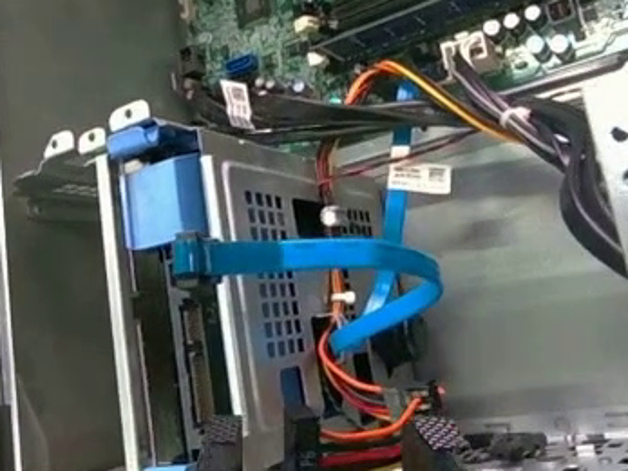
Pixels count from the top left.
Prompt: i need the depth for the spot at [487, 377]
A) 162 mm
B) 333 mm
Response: B

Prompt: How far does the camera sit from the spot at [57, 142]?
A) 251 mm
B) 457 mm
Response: A

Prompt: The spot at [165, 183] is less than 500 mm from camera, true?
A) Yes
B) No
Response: A

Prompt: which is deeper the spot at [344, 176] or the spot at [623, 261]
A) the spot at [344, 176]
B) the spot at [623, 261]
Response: A

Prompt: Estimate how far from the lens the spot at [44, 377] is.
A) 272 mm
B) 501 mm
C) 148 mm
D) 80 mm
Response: A

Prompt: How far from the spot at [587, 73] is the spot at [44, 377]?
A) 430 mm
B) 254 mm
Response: B

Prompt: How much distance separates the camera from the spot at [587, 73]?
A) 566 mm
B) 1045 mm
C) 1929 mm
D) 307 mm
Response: D

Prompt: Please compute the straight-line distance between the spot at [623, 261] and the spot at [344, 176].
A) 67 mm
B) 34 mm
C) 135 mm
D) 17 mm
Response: C

